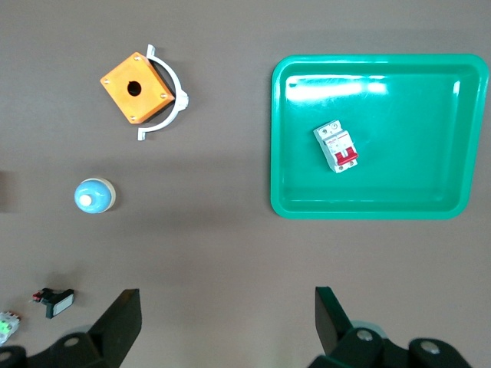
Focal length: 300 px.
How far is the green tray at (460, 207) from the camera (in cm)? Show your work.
Physical span ≈ 26.3 cm
Opposite edges: (379, 218), (380, 55)
Span in the image = √((380 - 379)² + (218 - 55)²) = 163 px
Distance from the camera = focal length · physical span / span in the image = 300 · 26.3 / 163 = 48.4 cm
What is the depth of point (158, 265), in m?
0.562
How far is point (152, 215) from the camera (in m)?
0.540
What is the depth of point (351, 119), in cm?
49.5
